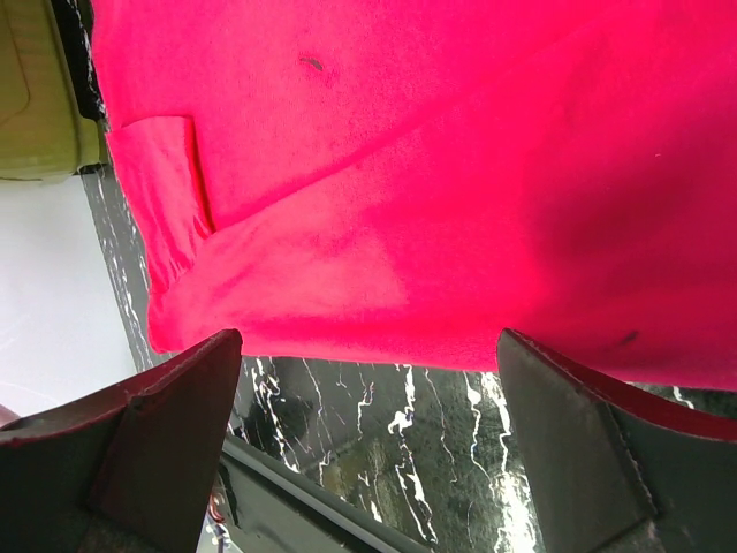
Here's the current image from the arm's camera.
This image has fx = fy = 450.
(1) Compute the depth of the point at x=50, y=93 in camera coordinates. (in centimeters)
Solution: 51.9
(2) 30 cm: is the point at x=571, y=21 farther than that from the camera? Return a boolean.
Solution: false
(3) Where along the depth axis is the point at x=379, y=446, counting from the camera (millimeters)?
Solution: 260
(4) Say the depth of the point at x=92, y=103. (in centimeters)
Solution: 53.9
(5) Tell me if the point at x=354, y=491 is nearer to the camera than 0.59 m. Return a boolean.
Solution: true
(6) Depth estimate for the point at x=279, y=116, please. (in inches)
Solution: 9.8
